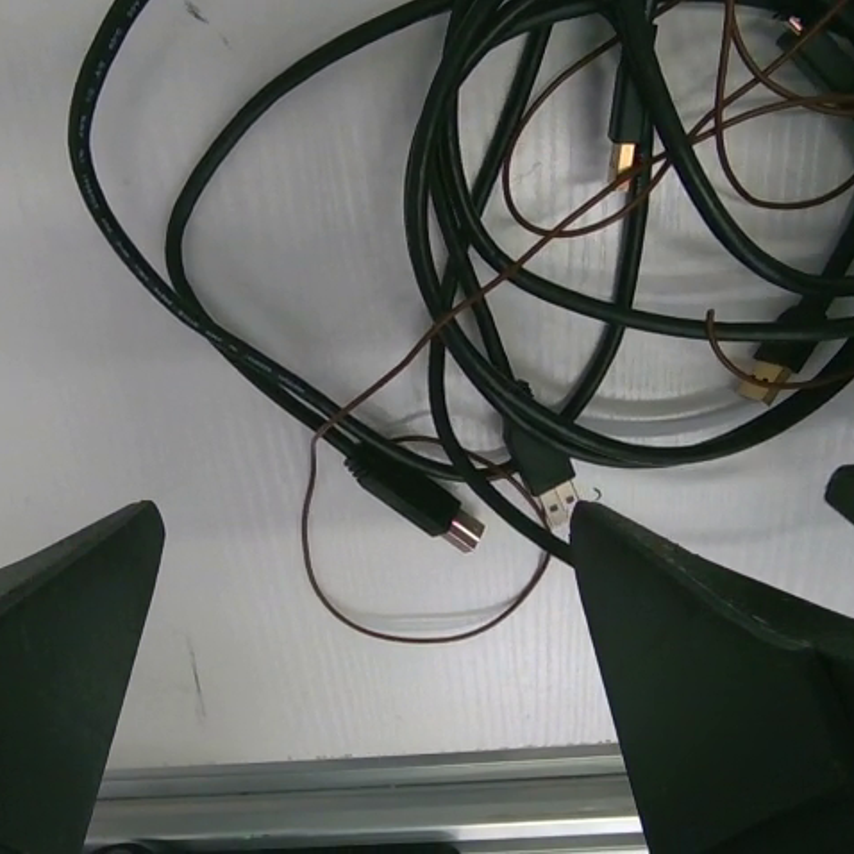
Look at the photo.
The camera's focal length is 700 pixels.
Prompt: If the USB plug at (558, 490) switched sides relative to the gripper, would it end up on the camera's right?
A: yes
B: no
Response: B

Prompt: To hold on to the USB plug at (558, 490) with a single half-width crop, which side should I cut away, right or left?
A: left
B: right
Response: A

